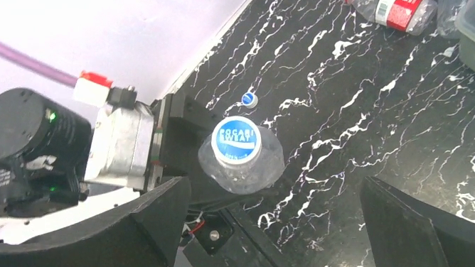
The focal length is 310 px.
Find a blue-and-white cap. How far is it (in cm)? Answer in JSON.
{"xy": [237, 136], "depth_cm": 18.0}
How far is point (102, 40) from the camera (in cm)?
61.2
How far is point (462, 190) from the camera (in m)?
0.46
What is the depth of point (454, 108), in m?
0.49
